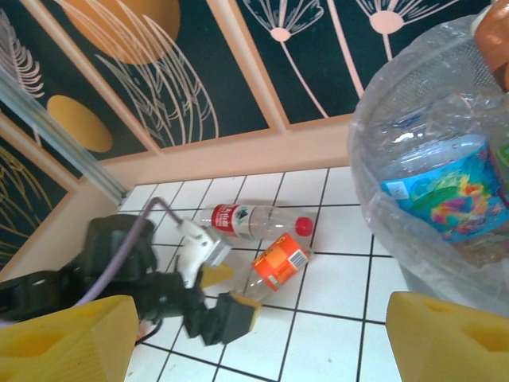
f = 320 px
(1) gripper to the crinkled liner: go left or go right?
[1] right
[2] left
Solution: 1
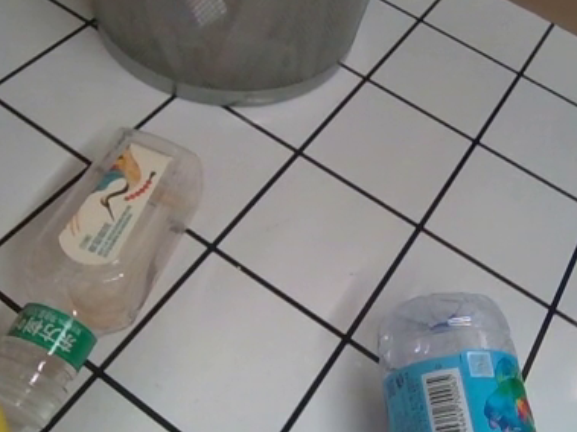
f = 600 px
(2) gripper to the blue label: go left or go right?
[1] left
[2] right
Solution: 2
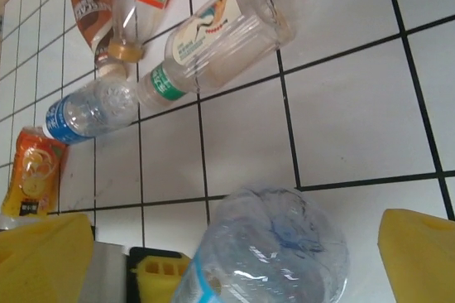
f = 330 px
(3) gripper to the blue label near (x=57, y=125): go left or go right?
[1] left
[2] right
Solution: 1
